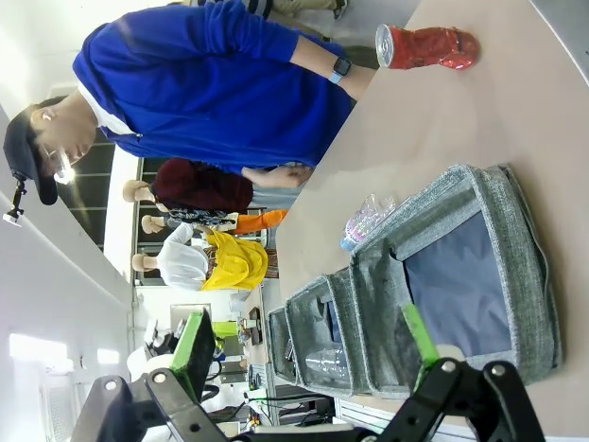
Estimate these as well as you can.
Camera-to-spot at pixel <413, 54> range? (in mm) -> About 327 mm.
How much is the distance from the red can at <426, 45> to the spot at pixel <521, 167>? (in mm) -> About 167 mm.
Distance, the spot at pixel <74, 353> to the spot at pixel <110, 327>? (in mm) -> About 1274 mm.
